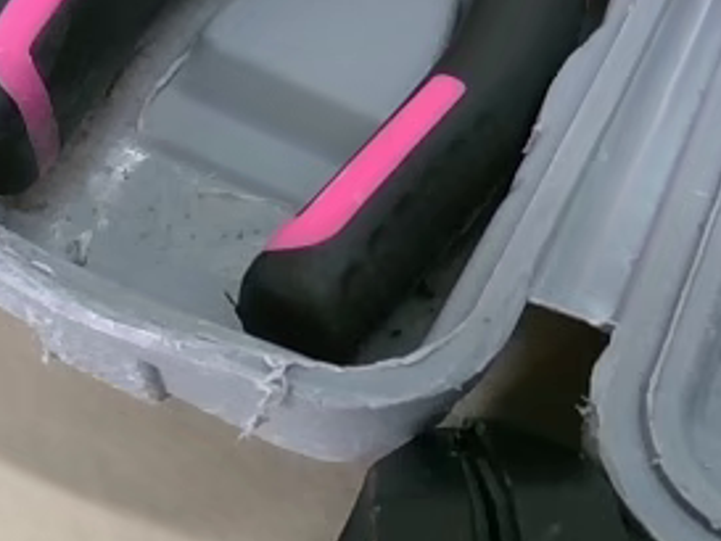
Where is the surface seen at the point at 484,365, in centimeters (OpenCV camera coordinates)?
(1.0, 0.8, 8.7)

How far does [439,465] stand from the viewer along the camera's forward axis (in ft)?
0.269

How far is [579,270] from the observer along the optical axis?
92mm

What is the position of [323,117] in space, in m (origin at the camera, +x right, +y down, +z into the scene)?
(-0.004, -0.016, 0.110)

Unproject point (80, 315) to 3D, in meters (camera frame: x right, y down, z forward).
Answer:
(-0.022, 0.004, 0.084)

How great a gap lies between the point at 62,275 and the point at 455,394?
3.4 centimetres

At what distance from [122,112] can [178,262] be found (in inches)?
0.76

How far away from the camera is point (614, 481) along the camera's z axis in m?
0.078

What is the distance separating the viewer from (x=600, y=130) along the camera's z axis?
10.3 centimetres

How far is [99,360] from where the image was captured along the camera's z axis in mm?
89

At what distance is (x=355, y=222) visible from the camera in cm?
9.3

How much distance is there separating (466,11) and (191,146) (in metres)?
0.035

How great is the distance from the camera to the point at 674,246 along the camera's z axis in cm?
9.4

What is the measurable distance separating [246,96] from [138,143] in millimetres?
12

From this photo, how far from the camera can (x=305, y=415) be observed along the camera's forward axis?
0.271 ft

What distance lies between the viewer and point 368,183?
0.095 meters
